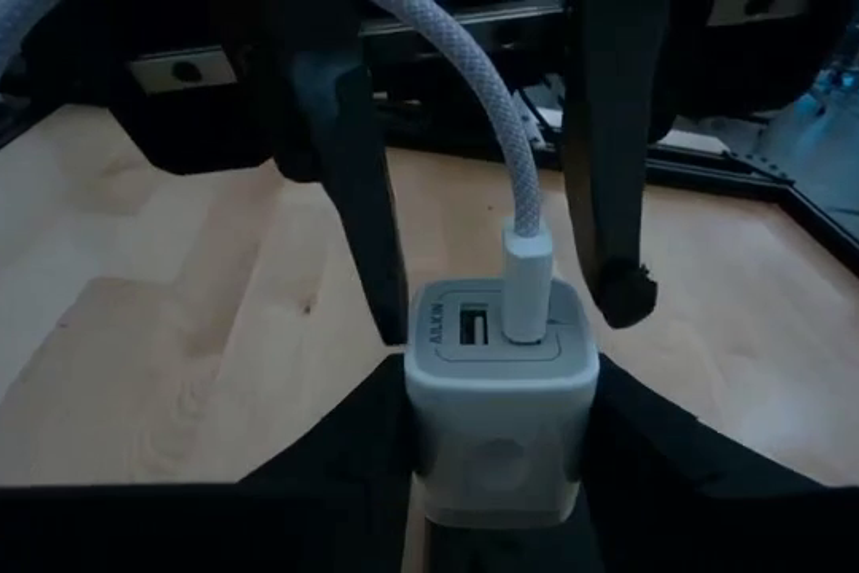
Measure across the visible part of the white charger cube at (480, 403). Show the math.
Real size ≈ 3.0 cm
Edge pixels: (412, 403), (590, 403)
Size in the image = 590 - 412 = 178 px
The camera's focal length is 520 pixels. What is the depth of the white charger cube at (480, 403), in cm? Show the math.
Depth = focal length * real size / size in the image = 520 * 3.0 / 178 = 8.8 cm
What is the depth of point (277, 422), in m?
0.25
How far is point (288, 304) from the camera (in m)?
0.31
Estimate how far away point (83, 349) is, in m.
0.26
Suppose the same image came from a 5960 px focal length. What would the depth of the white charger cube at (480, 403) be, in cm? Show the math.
Depth = focal length * real size / size in the image = 5960 * 3.0 / 178 = 100.4 cm
